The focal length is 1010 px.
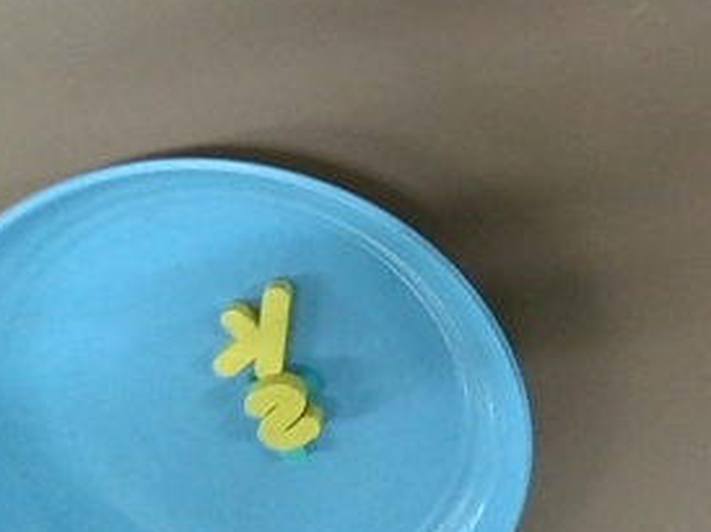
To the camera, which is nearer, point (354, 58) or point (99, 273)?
point (354, 58)

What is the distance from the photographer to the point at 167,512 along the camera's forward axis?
0.363 metres

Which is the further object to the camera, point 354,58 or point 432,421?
point 432,421

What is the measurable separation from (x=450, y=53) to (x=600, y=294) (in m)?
0.094

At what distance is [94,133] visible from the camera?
1.031ft

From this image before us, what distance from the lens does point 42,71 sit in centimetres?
30.7

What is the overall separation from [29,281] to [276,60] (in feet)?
0.343

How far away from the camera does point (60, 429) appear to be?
1.153ft

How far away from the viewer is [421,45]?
29.5cm

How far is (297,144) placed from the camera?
311 mm

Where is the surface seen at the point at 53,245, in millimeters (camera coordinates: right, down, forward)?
(-91, -7, 319)

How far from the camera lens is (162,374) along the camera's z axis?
34.2 centimetres

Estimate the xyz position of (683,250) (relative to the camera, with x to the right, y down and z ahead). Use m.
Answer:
(0.106, -0.005, 0.316)

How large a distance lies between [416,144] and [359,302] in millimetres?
54

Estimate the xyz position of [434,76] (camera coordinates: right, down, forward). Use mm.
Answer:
(24, -57, 299)

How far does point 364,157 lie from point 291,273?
44mm

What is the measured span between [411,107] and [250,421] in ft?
0.395

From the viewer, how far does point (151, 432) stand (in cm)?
35.1

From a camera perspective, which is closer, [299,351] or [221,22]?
[221,22]

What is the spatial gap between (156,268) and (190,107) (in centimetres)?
5.3

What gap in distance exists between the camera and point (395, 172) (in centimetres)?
31.2
